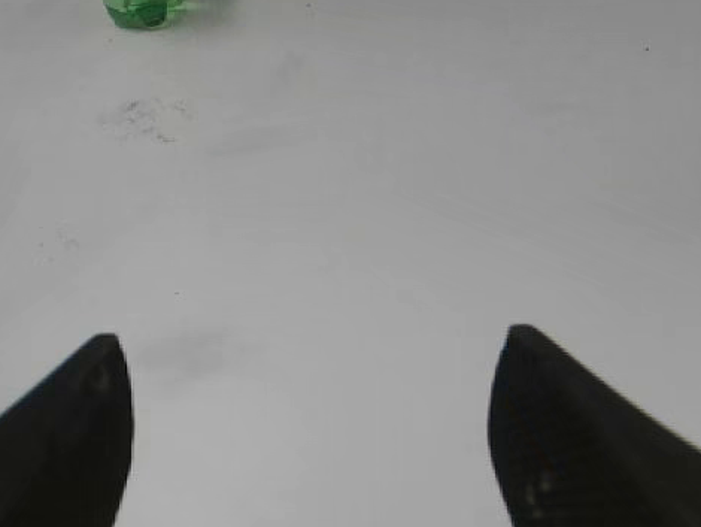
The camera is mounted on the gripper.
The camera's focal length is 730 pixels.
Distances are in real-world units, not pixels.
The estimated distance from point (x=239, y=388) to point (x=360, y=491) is eight centimetres.
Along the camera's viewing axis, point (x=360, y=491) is thirty-four centimetres out.
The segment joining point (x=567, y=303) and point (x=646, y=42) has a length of twenty-three centimetres.
